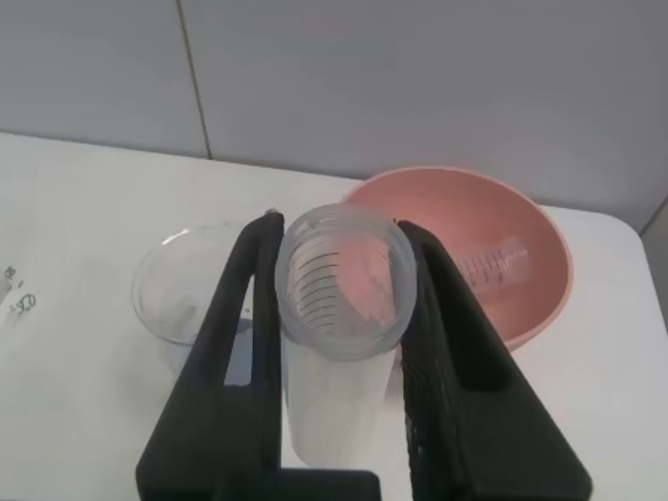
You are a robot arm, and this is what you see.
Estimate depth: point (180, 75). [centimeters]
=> 40.9 cm.
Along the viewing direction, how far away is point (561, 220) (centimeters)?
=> 43.5 cm.
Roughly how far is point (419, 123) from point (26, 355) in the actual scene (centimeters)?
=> 34.9 cm.
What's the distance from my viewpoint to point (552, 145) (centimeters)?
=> 40.2 cm.
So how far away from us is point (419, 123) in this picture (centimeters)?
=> 40.6 cm.
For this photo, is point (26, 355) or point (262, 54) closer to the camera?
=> Point (26, 355).
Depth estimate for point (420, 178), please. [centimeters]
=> 36.3 cm.
